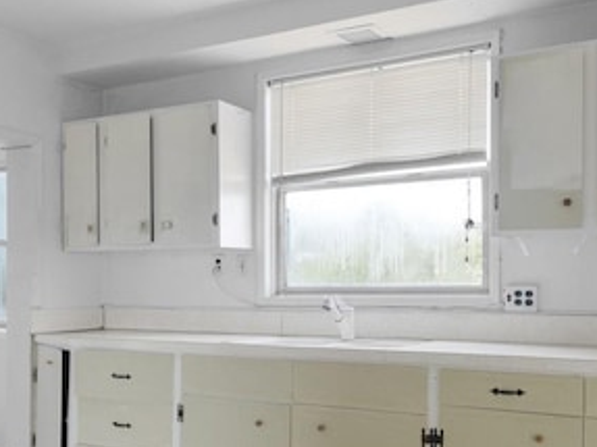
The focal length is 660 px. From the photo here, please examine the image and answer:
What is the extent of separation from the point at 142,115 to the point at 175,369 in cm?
154

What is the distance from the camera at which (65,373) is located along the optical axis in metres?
3.89

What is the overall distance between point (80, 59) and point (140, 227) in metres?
1.15

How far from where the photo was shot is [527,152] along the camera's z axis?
2863 mm

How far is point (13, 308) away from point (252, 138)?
1842 mm

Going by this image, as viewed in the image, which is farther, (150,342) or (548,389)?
(150,342)

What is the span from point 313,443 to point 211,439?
581mm

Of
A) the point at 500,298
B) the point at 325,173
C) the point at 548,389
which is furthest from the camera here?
the point at 325,173

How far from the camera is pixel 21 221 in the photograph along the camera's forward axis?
4.22 metres

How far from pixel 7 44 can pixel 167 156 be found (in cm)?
116

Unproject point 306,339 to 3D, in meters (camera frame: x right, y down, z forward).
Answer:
(0.05, 0.63, 3.49)

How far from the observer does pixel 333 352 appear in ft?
9.63

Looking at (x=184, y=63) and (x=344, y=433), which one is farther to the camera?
(x=184, y=63)

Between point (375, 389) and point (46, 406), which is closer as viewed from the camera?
point (375, 389)

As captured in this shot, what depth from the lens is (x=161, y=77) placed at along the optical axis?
4.37 meters

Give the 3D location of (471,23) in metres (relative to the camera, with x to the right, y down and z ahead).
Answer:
(0.87, -0.99, 3.32)

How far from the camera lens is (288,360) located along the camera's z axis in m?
3.06

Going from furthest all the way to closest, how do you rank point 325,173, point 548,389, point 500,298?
point 325,173 > point 500,298 > point 548,389

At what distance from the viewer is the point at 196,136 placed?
3816 millimetres

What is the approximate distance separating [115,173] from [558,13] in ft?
8.60

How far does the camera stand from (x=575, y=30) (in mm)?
3086

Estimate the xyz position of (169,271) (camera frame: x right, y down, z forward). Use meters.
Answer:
(-0.82, 0.32, 4.27)

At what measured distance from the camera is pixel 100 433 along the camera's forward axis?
364 cm
